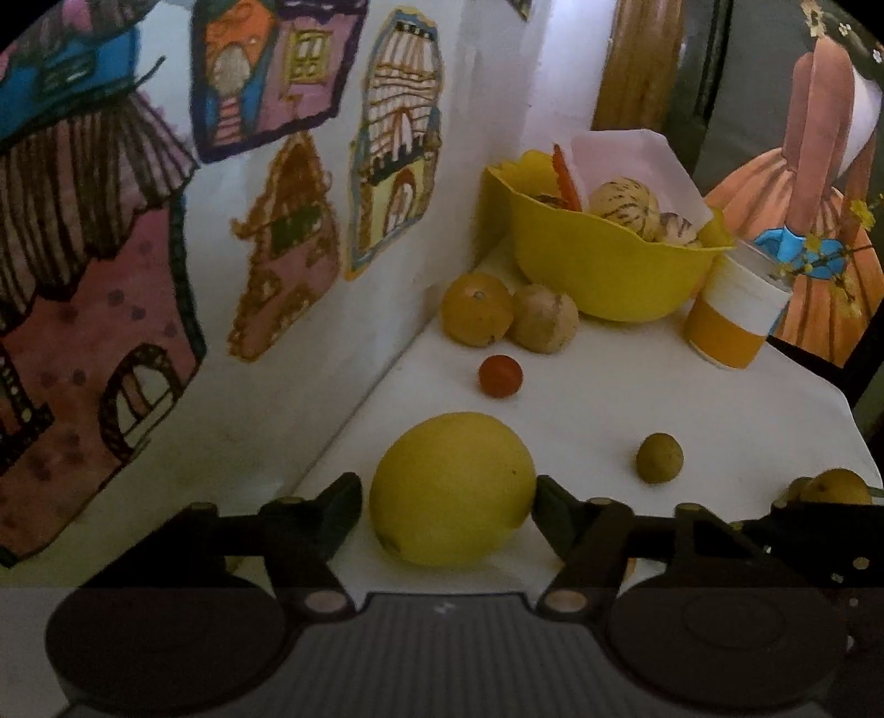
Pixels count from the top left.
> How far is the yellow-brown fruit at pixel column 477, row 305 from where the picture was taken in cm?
24.7 centimetres
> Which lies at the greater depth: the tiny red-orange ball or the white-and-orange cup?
The white-and-orange cup
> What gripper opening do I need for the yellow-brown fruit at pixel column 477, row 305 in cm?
4.5 centimetres
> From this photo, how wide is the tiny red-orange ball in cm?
2.5 centimetres
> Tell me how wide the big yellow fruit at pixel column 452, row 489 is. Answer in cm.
5.5 centimetres
